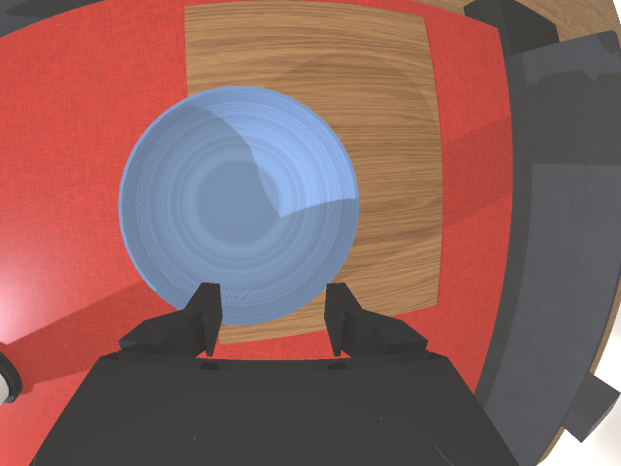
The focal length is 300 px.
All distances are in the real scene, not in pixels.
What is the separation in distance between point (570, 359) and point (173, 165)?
65.2cm

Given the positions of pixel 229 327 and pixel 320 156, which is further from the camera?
pixel 229 327

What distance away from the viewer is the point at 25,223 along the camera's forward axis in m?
0.224

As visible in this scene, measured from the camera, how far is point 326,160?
0.837ft

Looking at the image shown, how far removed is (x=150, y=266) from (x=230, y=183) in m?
0.104

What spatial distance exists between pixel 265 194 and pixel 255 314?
0.109 m

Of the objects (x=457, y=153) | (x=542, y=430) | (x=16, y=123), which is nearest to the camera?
(x=16, y=123)

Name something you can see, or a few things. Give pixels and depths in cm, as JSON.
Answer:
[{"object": "bowl", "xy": [239, 203], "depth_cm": 27.5}]

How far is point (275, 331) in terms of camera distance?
31.6 centimetres

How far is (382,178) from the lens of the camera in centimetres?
31.0

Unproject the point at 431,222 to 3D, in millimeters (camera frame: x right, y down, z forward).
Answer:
(141, -12, 337)

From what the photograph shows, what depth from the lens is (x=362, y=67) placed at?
0.921 feet

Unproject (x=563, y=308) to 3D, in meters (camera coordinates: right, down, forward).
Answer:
(0.446, 0.128, 0.395)

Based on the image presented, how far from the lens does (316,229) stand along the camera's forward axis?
279 mm

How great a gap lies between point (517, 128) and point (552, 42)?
1.405 meters

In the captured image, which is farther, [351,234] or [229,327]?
[229,327]

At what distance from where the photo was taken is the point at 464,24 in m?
0.302

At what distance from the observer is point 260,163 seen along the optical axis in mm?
272
